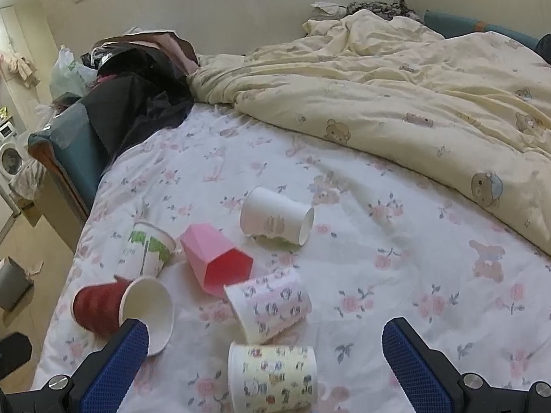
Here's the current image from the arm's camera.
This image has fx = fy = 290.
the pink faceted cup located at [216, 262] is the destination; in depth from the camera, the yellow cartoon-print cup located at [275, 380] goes farther
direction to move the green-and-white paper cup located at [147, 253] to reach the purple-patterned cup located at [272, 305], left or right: right
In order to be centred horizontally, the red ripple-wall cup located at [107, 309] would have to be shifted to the right.
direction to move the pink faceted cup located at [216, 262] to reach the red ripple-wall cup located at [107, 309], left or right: left
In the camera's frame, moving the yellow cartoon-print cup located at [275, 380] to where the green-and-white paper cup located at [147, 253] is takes 16 cm to the left, 9 cm up and 15 cm forward.
